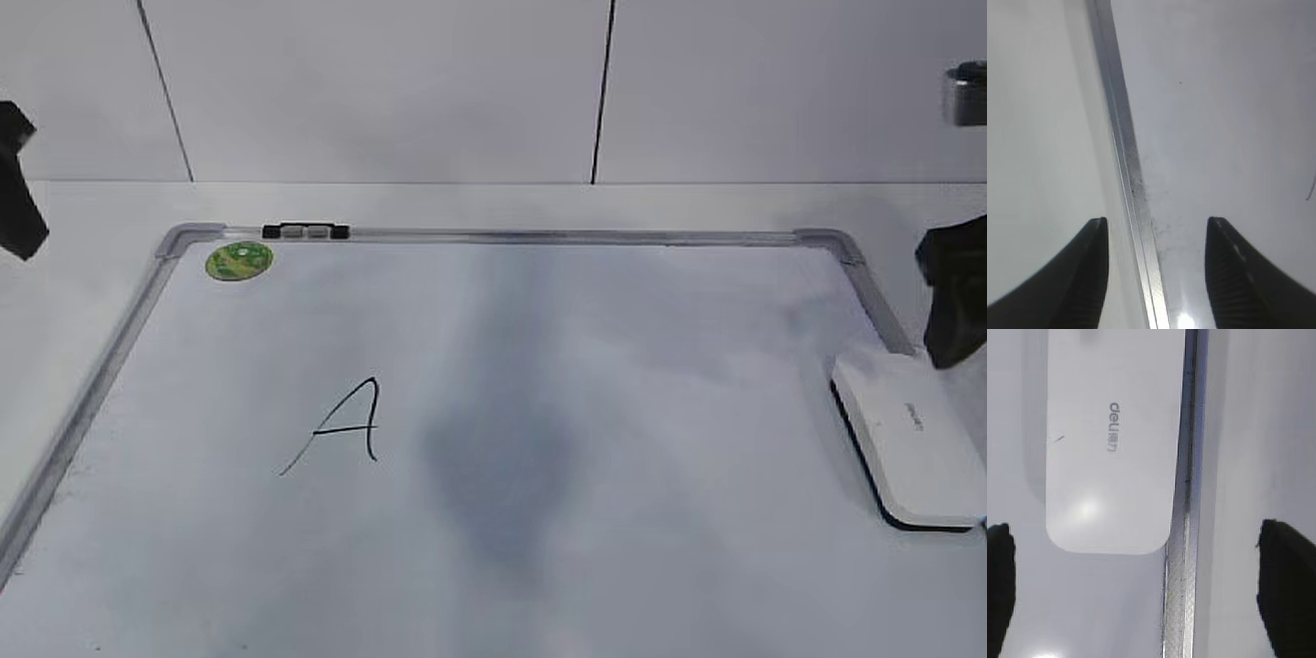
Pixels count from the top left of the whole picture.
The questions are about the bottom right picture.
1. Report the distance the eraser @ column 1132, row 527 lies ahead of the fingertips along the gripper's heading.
The eraser @ column 1132, row 527 is 3.2 in ahead.
